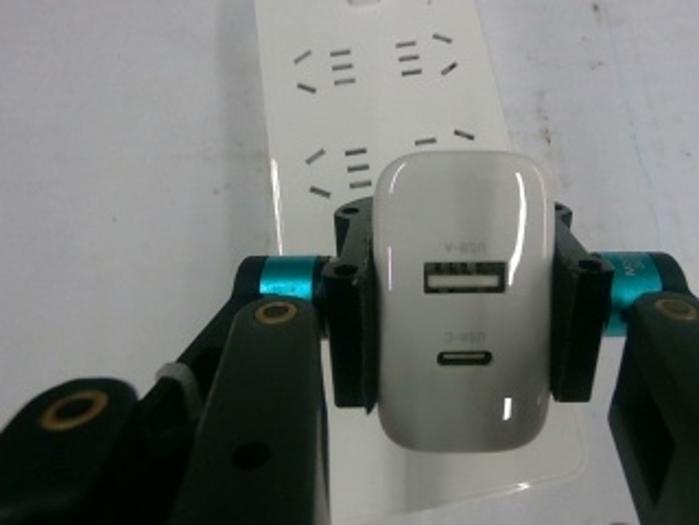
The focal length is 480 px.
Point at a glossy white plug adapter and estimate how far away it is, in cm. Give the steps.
Location: (464, 226)
Opposite edges: (464, 152), (464, 451)
Size in the image = 451 − 152 = 299 px
Actual size ≈ 6.0 cm
Distance = focal length × actual size ÷ size in the image = 480 × 6.0 ÷ 299 = 9.6 cm
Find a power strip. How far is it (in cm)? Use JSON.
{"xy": [381, 92], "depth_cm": 17.5}
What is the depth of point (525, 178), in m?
0.09
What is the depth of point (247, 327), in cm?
7.3
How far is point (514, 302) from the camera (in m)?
0.09
